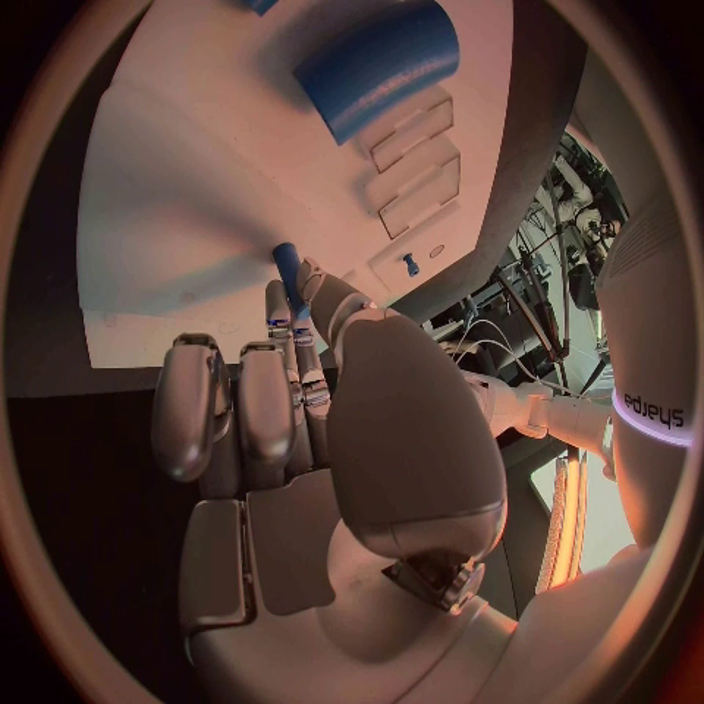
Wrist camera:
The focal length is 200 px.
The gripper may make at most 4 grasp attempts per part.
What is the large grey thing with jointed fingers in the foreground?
A robotic hand
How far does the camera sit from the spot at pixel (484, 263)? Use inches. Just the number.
15.8
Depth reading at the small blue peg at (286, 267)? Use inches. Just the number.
5.0
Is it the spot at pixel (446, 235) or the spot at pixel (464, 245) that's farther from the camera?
spot at pixel (464, 245)
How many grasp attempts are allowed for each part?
4 attempts
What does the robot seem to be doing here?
The robot hand seems to be picking up or placing a small blue cylinder at a white work surface.
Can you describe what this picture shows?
A grey robot hand pinches a small blue cylinder over a white surface holding a larger curved blue piece and clear brackets, with part of a robot body and a cluttered room to the right.
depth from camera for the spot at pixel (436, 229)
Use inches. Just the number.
7.5
